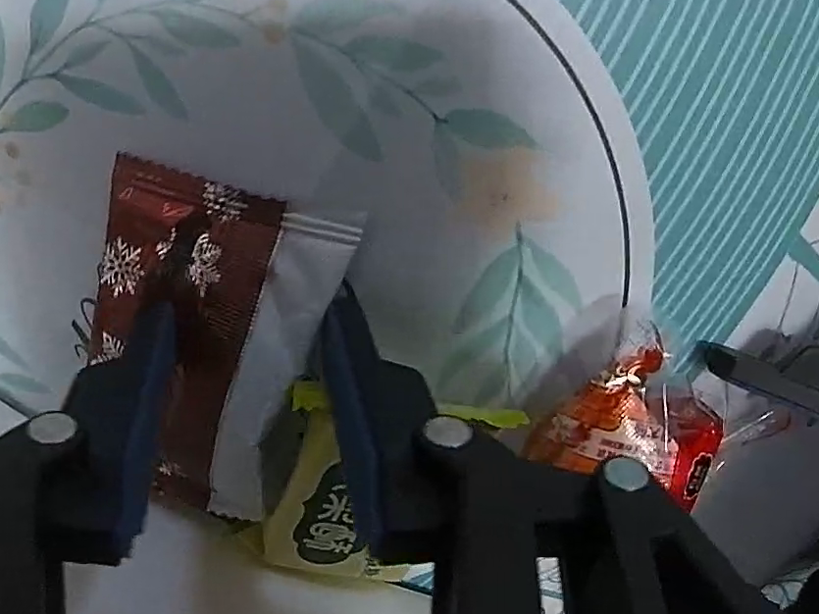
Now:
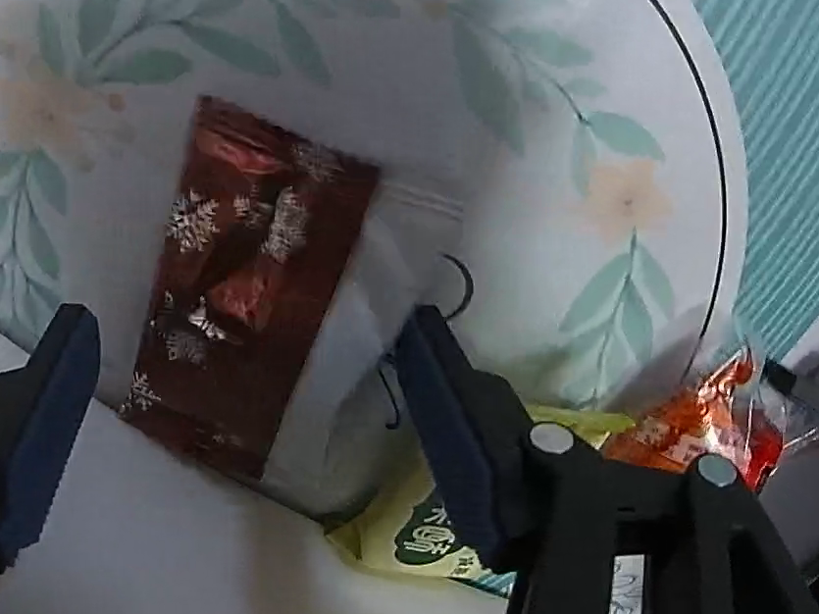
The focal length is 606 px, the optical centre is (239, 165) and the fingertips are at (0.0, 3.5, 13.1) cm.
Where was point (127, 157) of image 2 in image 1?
[28, 198]
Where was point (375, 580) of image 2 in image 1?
[297, 582]
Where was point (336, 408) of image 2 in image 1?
[260, 429]
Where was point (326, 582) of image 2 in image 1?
[263, 592]
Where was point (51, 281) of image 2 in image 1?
out of view
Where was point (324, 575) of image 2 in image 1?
[257, 584]
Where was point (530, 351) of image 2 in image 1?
[427, 355]
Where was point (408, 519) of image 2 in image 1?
[301, 515]
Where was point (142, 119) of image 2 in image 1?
[35, 163]
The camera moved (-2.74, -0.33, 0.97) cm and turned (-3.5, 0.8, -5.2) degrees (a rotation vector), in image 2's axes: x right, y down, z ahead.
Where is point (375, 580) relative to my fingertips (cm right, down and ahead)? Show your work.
In image 1: (297, 582)
Lens distortion: too large to triangulate
Estimated depth ≈ 12.9 cm
Right of the camera ≈ 3.6 cm
Down from the camera ≈ 10.9 cm
From the fingertips = (right, down, depth) - fingertips = (3.6, 10.9, 12.9) - (0.0, 3.5, 13.1) = (3.6, 7.4, -0.2) cm
If I closed now, would that point be between the fingertips? no
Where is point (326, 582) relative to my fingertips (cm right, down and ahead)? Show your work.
In image 1: (263, 592)
Lens distortion: too large to triangulate
Estimated depth ≈ 12.2 cm
Right of the camera ≈ 2.1 cm
Down from the camera ≈ 10.2 cm
From the fingertips = (right, down, depth) - fingertips = (2.1, 10.2, 12.2) - (0.0, 3.5, 13.1) = (2.1, 6.7, -0.9) cm
If I closed now, would that point be between the fingertips? no
